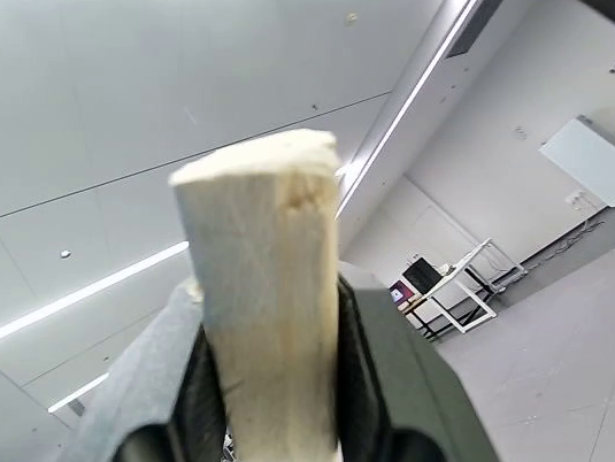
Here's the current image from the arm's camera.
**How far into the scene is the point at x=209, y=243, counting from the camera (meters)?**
0.059

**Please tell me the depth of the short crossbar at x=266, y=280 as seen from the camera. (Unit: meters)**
0.060

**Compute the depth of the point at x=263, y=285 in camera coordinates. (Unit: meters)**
0.061

